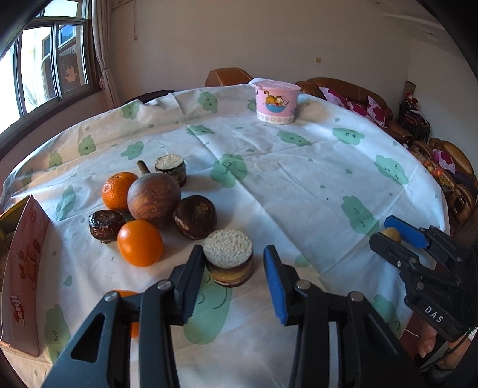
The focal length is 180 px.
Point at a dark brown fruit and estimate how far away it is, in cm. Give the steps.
Position in the image: (195, 216)
Endpoints: (176, 226), (215, 209)
Apparent size = sqrt((215 - 176)^2 + (226 - 209)^2) = 43 px
True size ≈ 3.4 cm
Distance = focal length * true size / apparent size = 180 * 3.4 / 43 = 14.2 cm
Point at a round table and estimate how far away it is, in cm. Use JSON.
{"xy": [299, 179], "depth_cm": 20.9}
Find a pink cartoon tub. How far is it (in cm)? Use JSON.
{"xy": [276, 101], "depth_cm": 31.4}
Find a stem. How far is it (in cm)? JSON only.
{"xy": [143, 167], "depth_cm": 15.2}
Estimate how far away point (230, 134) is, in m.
0.300
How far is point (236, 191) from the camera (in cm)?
18.8
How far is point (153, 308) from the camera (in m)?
0.060
